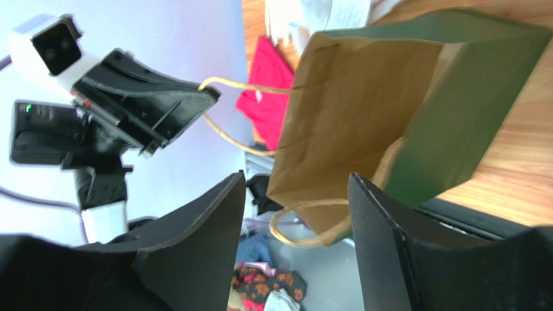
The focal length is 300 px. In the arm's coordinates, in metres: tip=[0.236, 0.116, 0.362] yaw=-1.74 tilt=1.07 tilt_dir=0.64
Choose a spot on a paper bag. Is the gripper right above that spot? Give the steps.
Paper bag: pixel (396, 65)
Spot straight below the gripper: (537, 111)
Offset right in the image ≈ -0.094 m
Offset up in the image ≈ 0.054 m
Image right, in the arm's axes = (cos(yaw), sin(yaw)) = (cos(-1.74), sin(-1.74)) = (-0.168, -0.986)
Image up, in the arm's axes = (-sin(yaw), cos(yaw)) = (0.986, -0.168)
Move = offset right × image right + offset up × image up = -0.094 × (-0.168, -0.986) + 0.054 × (0.986, -0.168) = (0.069, 0.084) m
Target = tip + move = (0.236, 0.116) + (0.069, 0.084) = (0.305, 0.200) m
Length of the move = √(0.069² + 0.084²) = 0.109 m
Lined up (within 0.02 m)? 0.109 ≥ 0.02, so no
